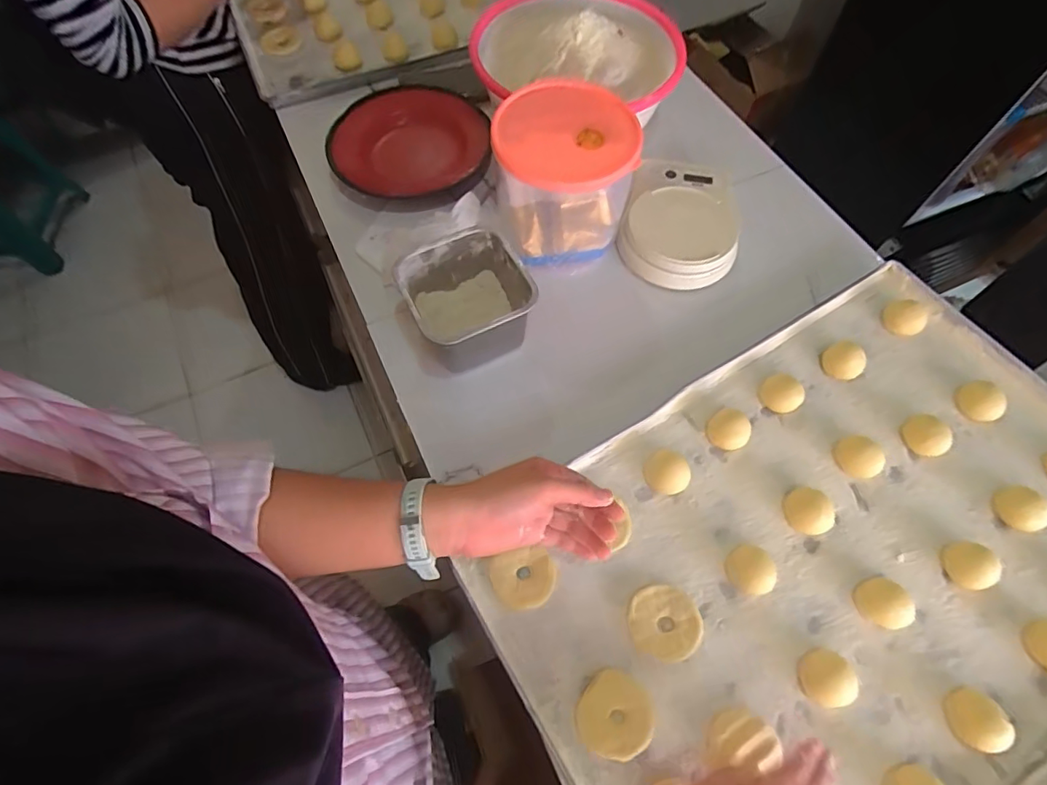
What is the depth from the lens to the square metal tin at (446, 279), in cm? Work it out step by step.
Edge pixels: (413, 319), (527, 270)
Actual size across the line of sight ≈ 12.8 cm
Size in pixels = √((527 - 413)² + (319 - 270)²) = 124 px
Focal length ≈ 510 px
Distance = focal length · actual size / size in pixels = 510 · 12.8 / 124 = 52.6 cm
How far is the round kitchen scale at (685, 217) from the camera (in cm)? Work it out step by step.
Edge pixels: (675, 162), (675, 291)
Actual size across the line of sight ≈ 15.5 cm
Size in pixels = 291 - 162 = 129 px
Distance = focal length · actual size / size in pixels = 510 · 15.5 / 129 = 61.3 cm
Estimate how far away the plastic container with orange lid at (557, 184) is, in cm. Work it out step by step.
Edge pixels: (565, 79), (565, 262)
Actual size across the line of sight ≈ 20.4 cm
Size in pixels = 262 - 79 = 183 px
Distance = focal length · actual size / size in pixels = 510 · 20.4 / 183 = 56.9 cm
